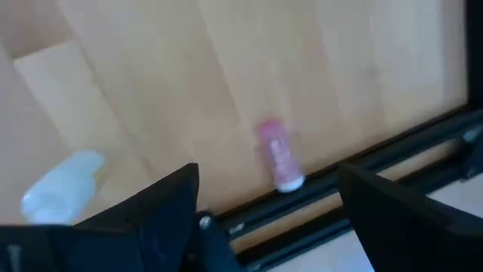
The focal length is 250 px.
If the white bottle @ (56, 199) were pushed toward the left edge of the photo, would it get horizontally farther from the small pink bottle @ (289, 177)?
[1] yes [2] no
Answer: 1
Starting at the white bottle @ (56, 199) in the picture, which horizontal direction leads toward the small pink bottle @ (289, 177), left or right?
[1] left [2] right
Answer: 2
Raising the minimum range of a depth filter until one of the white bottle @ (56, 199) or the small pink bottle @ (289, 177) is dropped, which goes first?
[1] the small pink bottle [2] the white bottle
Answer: 2
